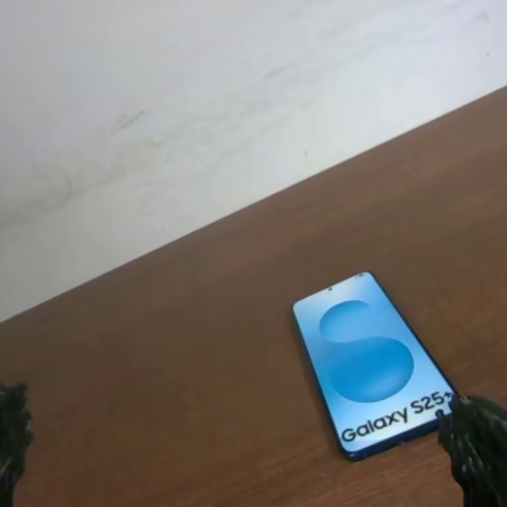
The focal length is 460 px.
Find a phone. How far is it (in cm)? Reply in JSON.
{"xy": [387, 389], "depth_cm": 29.3}
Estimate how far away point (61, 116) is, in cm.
55.2
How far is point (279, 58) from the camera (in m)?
0.56
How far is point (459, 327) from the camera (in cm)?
31.5
